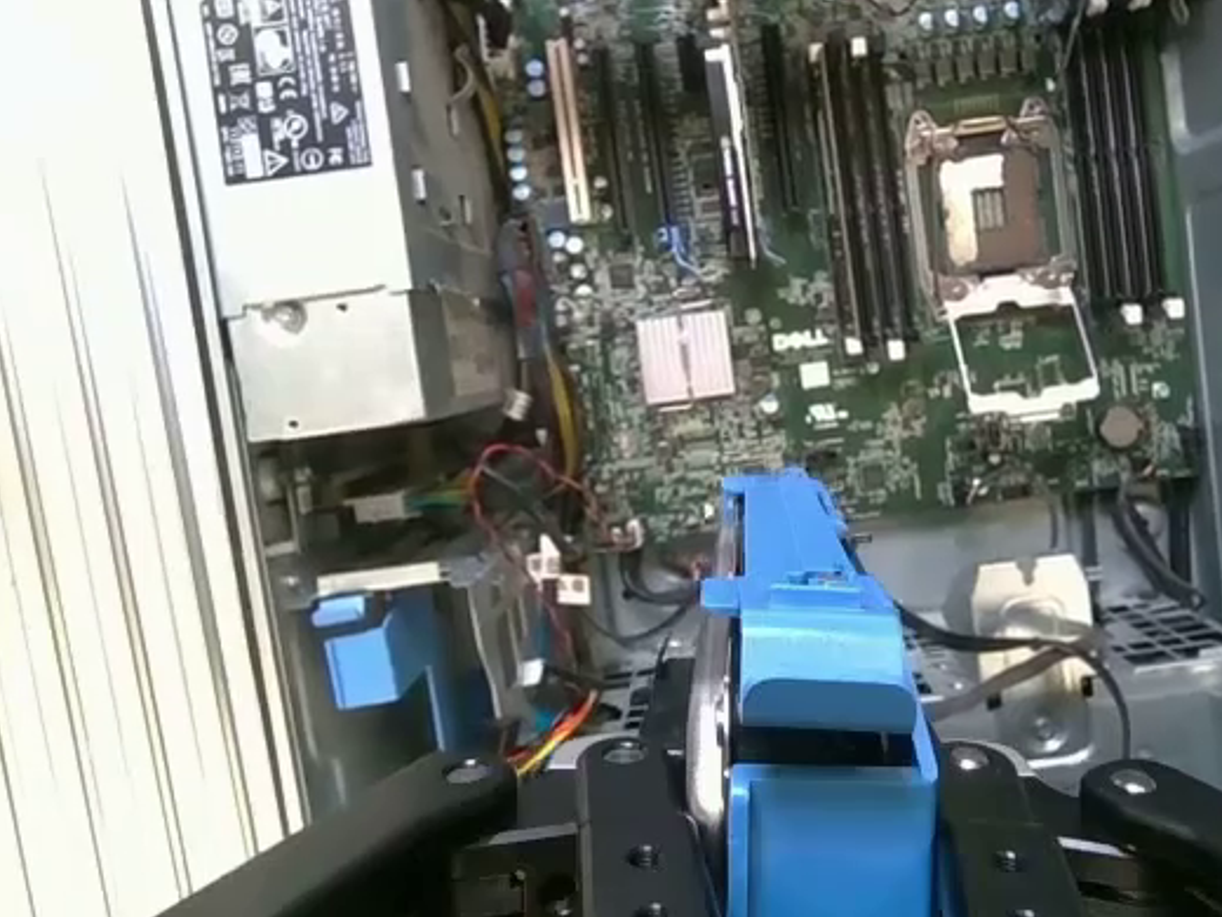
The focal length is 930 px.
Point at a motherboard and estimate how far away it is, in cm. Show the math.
Pixel: (837, 168)
Edges: (544, 254), (1164, 159)
Span in the image = sqrt((1164 - 544)^2 + (254 - 159)^2) = 627 px
Real span: about 30.9 cm
Distance from the camera = focal length * real span / span in the image = 930 * 30.9 / 627 = 45.8 cm
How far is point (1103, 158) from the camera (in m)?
0.455
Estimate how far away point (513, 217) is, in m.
0.457
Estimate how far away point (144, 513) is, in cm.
49.4
